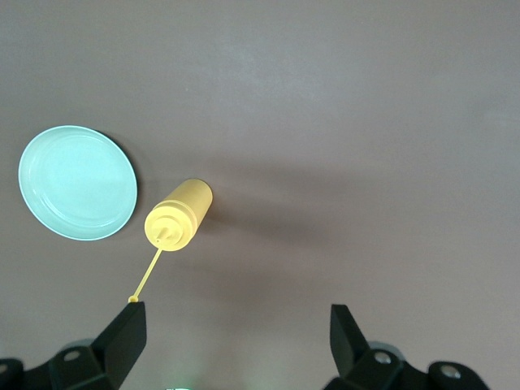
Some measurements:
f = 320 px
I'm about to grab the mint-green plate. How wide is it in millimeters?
approx. 200 mm
